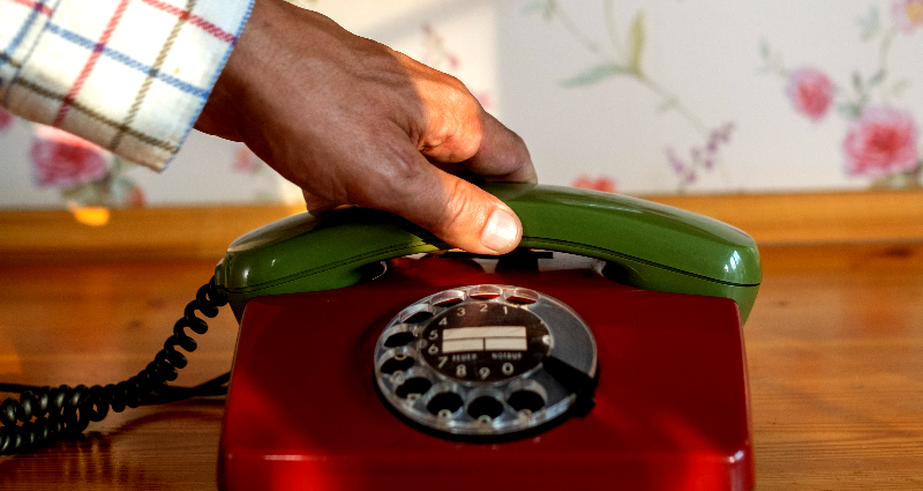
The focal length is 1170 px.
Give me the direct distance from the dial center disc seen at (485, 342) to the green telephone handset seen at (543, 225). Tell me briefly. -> About 2.9 inches apart.
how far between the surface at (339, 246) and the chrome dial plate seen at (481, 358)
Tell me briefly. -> That's roughly 3.8 inches.
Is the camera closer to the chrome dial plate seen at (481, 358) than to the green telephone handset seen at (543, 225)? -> yes
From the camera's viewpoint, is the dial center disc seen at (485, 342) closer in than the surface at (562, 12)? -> yes
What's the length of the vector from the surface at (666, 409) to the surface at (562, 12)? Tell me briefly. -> Somewhere around 13.7 inches.
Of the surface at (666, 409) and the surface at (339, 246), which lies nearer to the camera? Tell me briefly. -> Closer: the surface at (666, 409)
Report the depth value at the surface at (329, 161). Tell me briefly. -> The depth is 17.5 inches.
